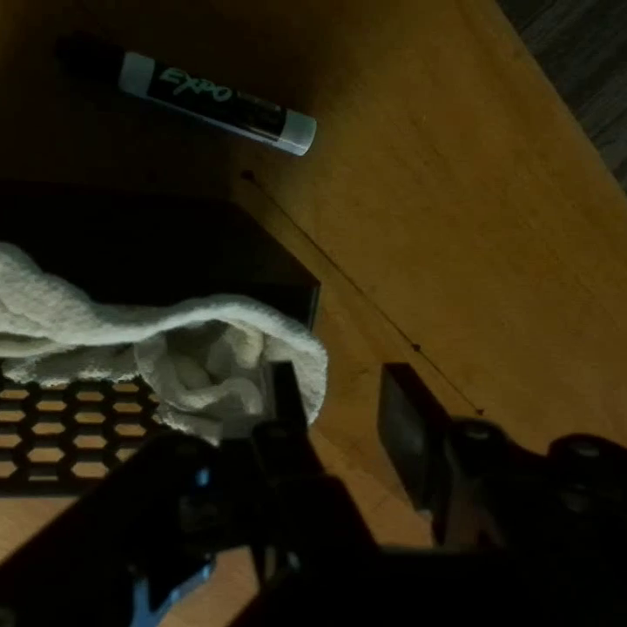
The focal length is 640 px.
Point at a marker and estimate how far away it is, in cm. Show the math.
Location: (155, 81)
Endpoints: (56, 45), (312, 139)
Size in the image = √((312 − 56)² + (139 − 45)²) = 273 px
True size ≈ 12.1 cm
Distance from the camera = focal length × true size ÷ size in the image = 640 × 12.1 ÷ 273 = 28.4 cm
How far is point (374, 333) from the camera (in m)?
0.366
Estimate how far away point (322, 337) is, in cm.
36.0
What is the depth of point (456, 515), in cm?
12.8
